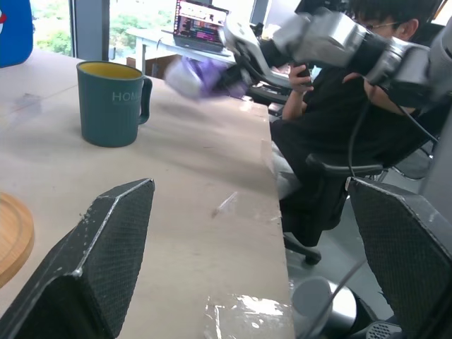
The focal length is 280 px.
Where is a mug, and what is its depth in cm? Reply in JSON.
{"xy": [111, 103], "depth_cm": 33.4}
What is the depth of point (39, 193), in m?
0.262
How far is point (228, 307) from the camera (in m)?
0.211
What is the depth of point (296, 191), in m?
0.876
